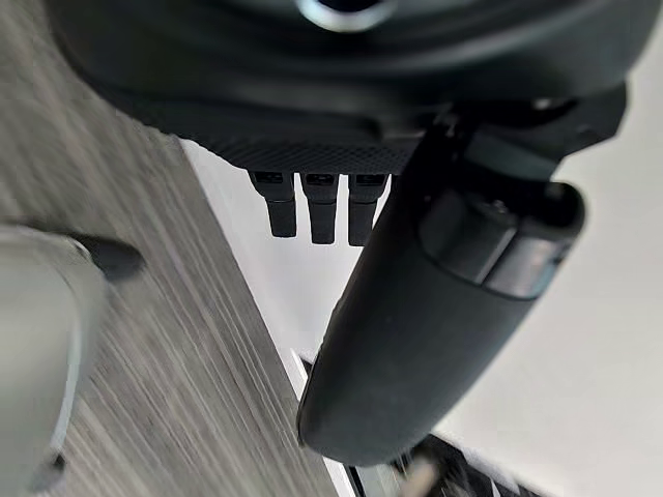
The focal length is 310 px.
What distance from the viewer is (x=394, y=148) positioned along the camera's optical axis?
0.217 feet

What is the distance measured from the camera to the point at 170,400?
0.604 metres

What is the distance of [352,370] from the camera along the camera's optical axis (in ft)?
0.189

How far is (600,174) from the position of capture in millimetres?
170

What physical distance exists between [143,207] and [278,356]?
424 mm

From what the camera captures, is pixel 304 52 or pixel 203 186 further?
pixel 203 186

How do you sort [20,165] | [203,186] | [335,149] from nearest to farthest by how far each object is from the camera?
[335,149] < [20,165] < [203,186]

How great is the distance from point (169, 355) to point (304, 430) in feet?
2.085

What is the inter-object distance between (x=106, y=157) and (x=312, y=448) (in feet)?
2.097

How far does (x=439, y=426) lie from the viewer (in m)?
0.381

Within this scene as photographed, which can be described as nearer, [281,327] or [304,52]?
[304,52]

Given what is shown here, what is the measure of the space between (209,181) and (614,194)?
62.1 cm

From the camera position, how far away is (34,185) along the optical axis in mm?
472

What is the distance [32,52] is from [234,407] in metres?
0.719

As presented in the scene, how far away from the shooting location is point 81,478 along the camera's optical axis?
20.65 inches

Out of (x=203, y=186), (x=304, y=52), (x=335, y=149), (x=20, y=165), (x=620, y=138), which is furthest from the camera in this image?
(x=203, y=186)

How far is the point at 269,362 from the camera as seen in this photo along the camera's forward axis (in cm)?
73.0

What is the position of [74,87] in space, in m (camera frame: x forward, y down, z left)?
(0.493, -0.283, 0.439)

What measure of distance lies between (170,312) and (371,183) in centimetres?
59.7

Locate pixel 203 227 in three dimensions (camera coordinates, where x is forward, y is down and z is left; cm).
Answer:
(62.4, -7.3, 28.7)

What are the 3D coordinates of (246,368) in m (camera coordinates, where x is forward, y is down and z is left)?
(0.695, 0.235, 0.225)

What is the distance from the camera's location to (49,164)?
1.580 ft

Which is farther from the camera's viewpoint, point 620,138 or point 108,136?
point 108,136
